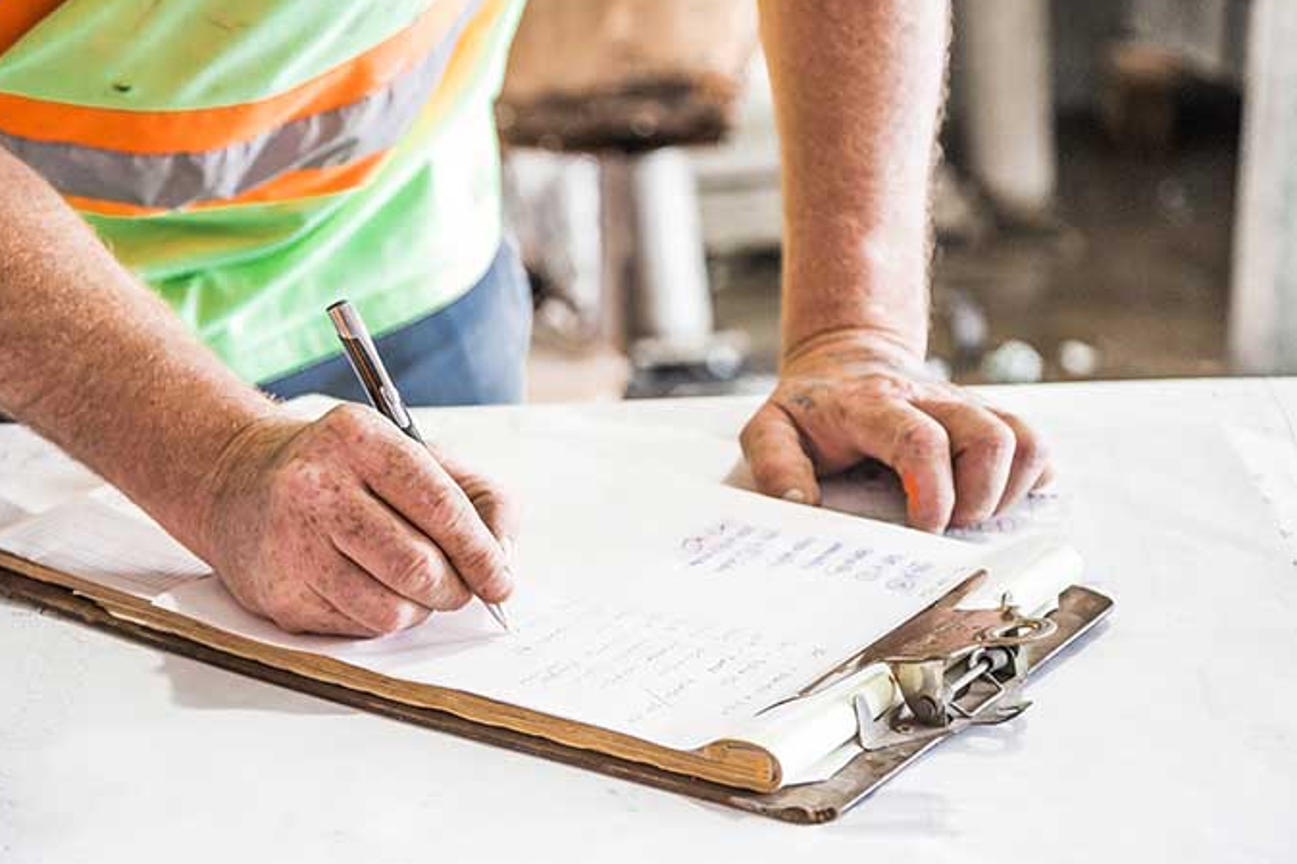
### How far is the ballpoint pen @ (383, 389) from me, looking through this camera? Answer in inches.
41.4 inches.

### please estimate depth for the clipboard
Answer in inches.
36.5 inches.

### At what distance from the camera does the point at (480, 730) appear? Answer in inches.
37.3 inches.

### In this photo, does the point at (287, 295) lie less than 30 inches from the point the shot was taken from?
No.

